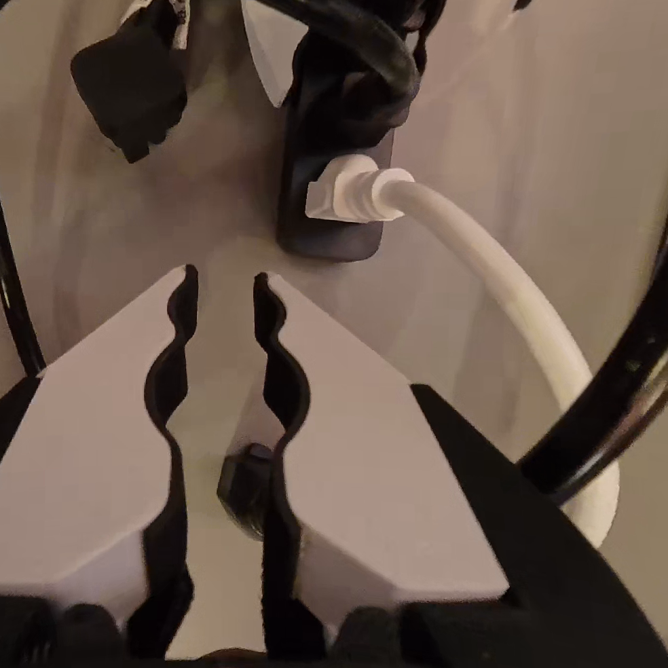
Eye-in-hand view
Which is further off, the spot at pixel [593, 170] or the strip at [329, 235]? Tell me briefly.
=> The more distant is the spot at pixel [593, 170].
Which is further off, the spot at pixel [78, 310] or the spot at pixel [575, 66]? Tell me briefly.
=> The more distant is the spot at pixel [575, 66].
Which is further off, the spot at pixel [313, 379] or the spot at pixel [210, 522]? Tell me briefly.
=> The more distant is the spot at pixel [210, 522].
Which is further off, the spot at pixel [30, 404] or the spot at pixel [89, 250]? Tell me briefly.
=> The more distant is the spot at pixel [89, 250].
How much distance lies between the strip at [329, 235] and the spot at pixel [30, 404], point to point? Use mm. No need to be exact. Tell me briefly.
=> About 157 mm, straight-line.
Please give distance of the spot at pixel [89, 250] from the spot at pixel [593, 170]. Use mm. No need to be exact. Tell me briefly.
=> My estimate is 219 mm.
